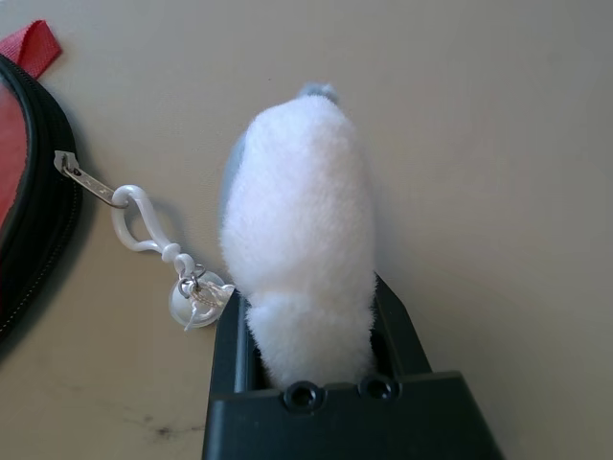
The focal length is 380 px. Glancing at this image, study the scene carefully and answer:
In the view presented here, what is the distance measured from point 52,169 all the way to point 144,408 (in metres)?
0.107

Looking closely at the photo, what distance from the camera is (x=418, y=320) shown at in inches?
5.89

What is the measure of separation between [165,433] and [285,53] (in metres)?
0.179

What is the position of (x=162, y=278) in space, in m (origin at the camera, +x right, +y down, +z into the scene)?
(-0.058, 0.020, 0.158)

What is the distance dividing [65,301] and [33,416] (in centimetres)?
4.4

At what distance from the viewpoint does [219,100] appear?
0.182 metres

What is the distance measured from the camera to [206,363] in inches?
5.81

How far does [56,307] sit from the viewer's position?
156 mm

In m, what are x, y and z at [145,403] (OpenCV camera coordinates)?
(-0.060, 0.067, 0.143)

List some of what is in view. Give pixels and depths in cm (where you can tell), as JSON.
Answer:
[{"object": "white clip", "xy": [145, 225], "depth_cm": 16.5}, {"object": "white fluffy charm", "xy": [298, 220]}]

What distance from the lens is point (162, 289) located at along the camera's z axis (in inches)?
6.17

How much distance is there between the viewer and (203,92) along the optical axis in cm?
18.3

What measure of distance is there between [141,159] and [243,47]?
7.8cm

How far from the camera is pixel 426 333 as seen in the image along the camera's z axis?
14.8 centimetres

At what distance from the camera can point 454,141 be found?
171 mm
